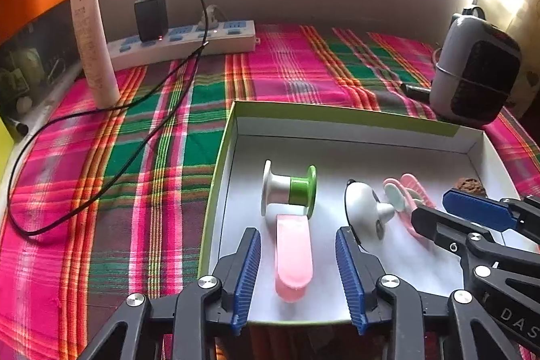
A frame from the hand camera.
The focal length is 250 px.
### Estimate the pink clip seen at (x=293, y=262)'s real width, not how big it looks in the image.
0.7 inches

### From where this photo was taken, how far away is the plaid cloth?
5.5 inches

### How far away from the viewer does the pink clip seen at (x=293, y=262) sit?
4.6 inches

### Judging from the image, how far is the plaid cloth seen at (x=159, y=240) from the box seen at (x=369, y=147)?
7.1 inches

